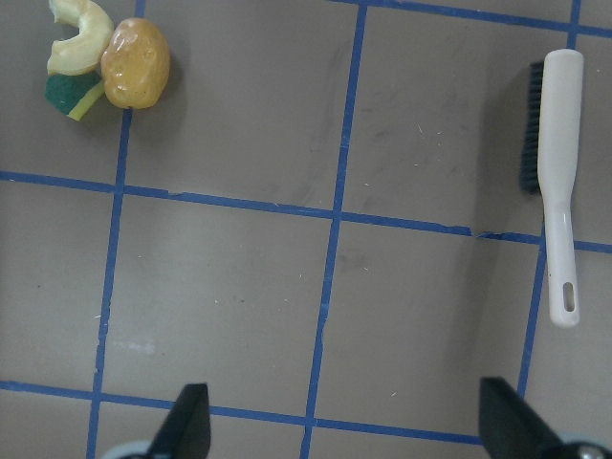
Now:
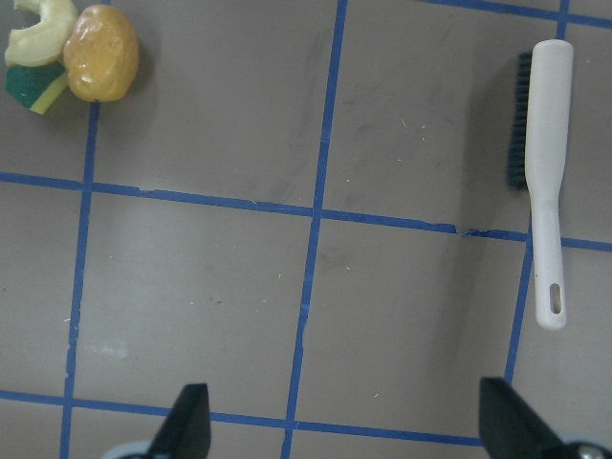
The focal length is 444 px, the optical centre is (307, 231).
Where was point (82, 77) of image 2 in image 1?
[118, 86]
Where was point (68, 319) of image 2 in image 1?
[98, 316]
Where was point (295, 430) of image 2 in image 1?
[313, 428]
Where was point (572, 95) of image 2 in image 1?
[583, 102]
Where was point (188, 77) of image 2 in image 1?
[216, 86]
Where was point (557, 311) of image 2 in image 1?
[571, 309]
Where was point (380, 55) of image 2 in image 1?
[397, 65]
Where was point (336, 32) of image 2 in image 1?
[355, 44]
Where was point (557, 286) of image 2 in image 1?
[570, 285]
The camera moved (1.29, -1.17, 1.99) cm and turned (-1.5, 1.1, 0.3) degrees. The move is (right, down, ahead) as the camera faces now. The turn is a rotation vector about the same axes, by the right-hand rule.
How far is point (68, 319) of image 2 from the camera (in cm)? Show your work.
Same point in image 1: (98, 316)
Lens distortion: small
With the camera's turn undone = (98, 316) rotated by (1.5, -1.1, -0.3) degrees = (89, 306)
Parallax in x = 89 - 68 = 21 px
Pixels from centre = 89 - 307 = -218 px
Depth = (focal length · move right - pixels from centre · move ahead) / parallax = (444 · 1.29 - (-218) · 1.99) / 21 = (572.76 - (-433.82)) / 21 = 1006.58 / 21 = 47.9 cm
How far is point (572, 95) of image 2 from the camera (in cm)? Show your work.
Same point in image 1: (583, 102)
Lens distortion: small
With the camera's turn undone = (583, 102) rotated by (1.5, -1.1, -0.3) degrees = (573, 89)
Parallax in y = 89 - 95 = -6 px, too small to triangulate
Depth by eye ≈ 47.2 cm
